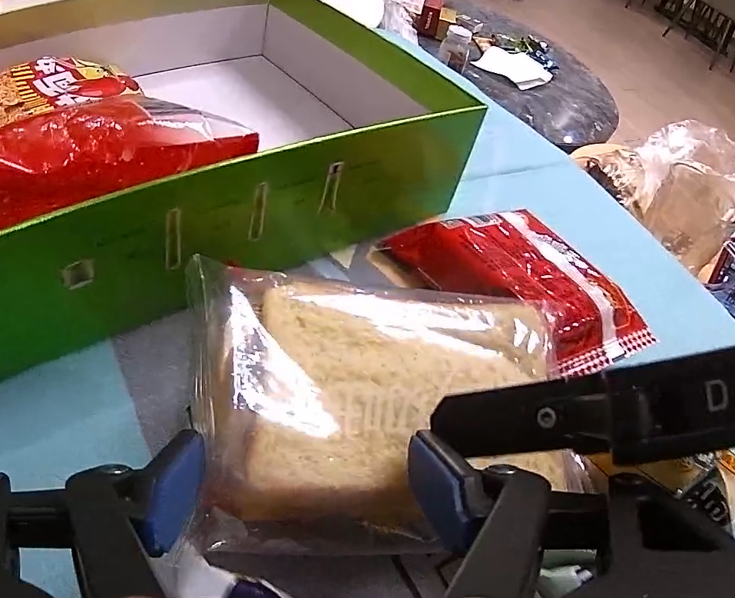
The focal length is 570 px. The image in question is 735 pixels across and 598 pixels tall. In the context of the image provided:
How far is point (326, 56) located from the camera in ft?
1.152

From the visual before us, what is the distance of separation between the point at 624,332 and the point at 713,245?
302mm

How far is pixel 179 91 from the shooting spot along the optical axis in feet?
1.141

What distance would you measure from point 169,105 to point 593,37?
3.038 meters

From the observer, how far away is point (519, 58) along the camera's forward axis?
0.990 meters

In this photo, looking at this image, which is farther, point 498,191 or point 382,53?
point 498,191

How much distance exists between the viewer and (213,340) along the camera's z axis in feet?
0.544

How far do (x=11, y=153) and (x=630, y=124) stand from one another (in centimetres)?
222.5

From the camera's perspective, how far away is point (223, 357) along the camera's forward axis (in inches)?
6.36

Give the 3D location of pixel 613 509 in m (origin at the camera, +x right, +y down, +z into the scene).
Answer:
(0.042, 0.035, 0.086)

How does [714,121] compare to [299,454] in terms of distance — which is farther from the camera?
[714,121]

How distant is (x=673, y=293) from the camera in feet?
1.099

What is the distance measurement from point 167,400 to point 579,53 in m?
2.656

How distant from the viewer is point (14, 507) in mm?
79

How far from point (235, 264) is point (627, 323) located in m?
0.183

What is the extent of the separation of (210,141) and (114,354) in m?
0.091

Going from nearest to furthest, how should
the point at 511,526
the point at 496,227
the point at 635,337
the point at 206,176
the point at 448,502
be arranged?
the point at 511,526 < the point at 448,502 < the point at 206,176 < the point at 635,337 < the point at 496,227

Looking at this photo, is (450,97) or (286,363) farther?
(450,97)

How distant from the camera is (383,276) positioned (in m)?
0.277

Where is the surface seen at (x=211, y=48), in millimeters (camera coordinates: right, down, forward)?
(-108, -180, 373)

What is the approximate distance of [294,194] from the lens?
0.747 ft

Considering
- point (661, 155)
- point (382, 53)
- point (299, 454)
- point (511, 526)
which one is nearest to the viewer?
point (511, 526)

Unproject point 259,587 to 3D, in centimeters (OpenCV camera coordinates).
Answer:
(-3.2, 9.1, 16.3)
